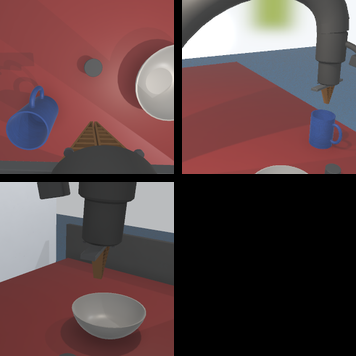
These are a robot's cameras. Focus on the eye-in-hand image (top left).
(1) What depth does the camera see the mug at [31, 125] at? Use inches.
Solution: 11.5 in
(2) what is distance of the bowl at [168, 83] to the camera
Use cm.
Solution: 32.5 cm
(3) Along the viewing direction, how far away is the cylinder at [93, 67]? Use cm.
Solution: 27.7 cm
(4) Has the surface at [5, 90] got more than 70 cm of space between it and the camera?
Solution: no
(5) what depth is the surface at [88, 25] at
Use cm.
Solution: 28.8 cm
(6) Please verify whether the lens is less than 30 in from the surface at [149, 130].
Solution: yes
